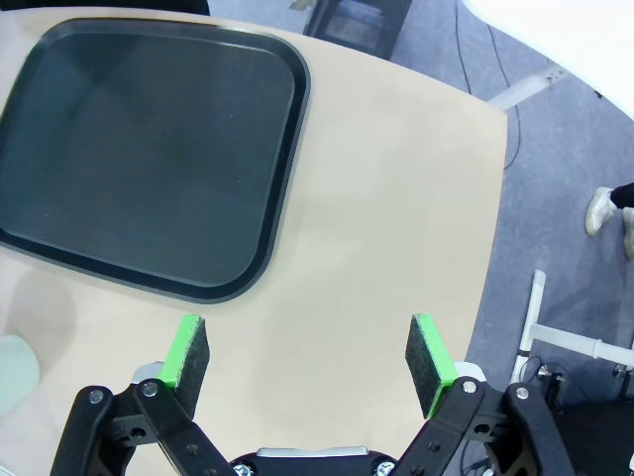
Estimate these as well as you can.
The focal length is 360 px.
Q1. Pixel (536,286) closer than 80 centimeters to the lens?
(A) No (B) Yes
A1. A

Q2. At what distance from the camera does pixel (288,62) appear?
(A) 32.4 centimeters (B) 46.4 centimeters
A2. A

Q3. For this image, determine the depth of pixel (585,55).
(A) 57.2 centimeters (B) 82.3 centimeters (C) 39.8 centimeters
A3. C

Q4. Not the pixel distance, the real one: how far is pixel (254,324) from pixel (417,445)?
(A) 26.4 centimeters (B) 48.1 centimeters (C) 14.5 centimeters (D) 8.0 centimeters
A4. A

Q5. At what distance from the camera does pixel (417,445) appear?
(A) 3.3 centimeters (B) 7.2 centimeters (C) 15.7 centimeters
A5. B

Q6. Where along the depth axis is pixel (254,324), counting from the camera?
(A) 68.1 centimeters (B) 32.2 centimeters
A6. B

